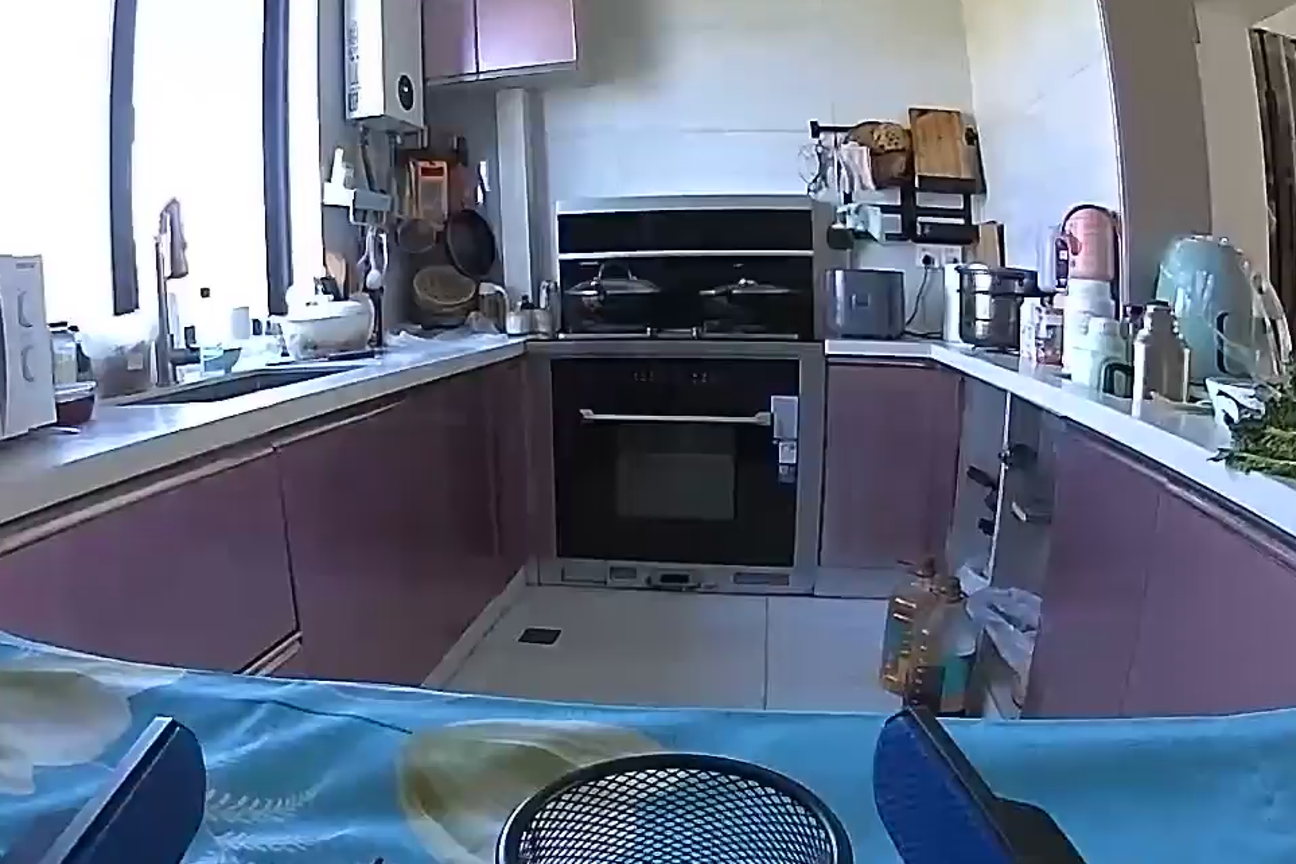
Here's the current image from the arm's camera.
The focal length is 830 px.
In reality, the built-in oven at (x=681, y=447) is 82.6 cm wide.
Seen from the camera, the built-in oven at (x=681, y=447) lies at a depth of 247.0 cm.
